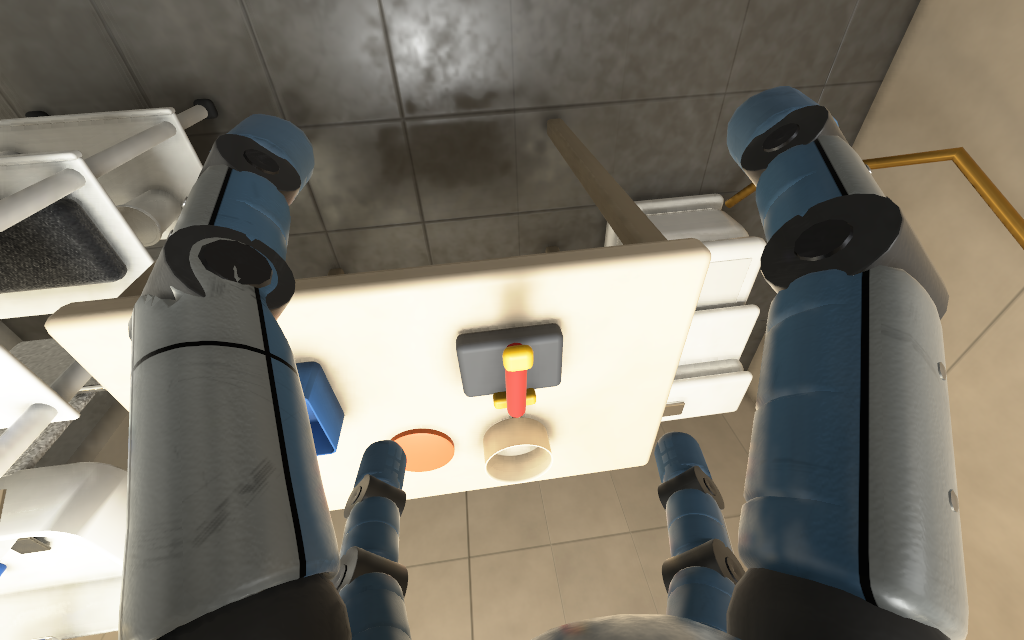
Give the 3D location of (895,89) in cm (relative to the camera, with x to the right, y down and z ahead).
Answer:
(108.5, -65.2, 115.7)

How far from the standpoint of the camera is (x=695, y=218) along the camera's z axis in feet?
4.015

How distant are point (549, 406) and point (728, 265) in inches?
29.99

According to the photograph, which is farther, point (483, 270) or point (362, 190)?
point (362, 190)

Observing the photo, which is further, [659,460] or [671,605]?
[659,460]

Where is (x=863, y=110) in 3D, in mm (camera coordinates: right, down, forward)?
(1064, -634, 1237)

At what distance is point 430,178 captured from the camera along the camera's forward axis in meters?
1.200

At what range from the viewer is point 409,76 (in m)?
1.033

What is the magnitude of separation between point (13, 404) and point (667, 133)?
4.815 feet

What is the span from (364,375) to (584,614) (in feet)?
4.074

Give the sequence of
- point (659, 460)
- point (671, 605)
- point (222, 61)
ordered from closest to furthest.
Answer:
1. point (671, 605)
2. point (659, 460)
3. point (222, 61)

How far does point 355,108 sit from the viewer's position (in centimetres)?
106.2

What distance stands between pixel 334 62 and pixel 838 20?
51.36 inches

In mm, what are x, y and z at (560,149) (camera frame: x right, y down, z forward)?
(120, -422, 1013)

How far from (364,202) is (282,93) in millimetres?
322

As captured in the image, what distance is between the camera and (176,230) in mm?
65

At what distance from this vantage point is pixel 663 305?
555 mm

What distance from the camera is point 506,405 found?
0.565 meters

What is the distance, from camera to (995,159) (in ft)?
3.138

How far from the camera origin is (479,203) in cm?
126.7

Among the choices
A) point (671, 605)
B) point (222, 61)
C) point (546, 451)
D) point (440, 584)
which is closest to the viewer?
point (671, 605)

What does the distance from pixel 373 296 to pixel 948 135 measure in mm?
1463

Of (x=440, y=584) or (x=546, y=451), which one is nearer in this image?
(x=546, y=451)
